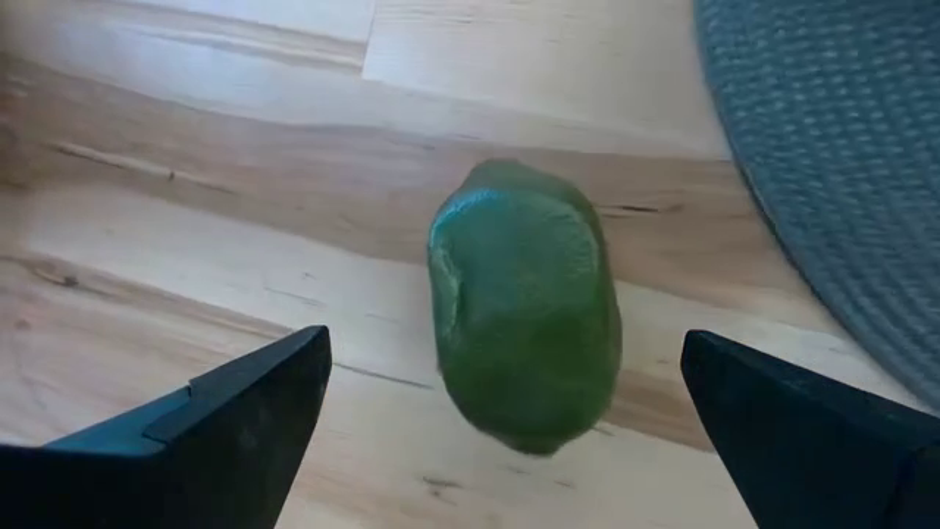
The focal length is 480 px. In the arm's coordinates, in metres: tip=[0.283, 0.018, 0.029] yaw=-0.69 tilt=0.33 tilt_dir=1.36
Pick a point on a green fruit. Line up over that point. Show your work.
Green fruit: at (526, 315)
Where the gripper would land: (517, 350)
Offset right in the image: about 0.002 m
Offset up in the image: about 0.008 m
Image right, in the arm's axes = (cos(yaw), sin(yaw)) = (cos(-0.69), sin(-0.69)) = (0.771, -0.637)
Image up, in the arm's axes = (-sin(yaw), cos(yaw)) = (0.637, 0.771)
Move = offset right * image right + offset up * image up = 0.002 * (0.771, -0.637) + 0.008 * (0.637, 0.771) = (0.007, 0.005) m
New position = tip + move = (0.283, 0.018) + (0.007, 0.005) = (0.290, 0.023) m
Distance to move = sqrt(0.007^2 + 0.005^2) = 0.009 m
Lined up already (within 0.02 m)? 0.009 < 0.02, so yes
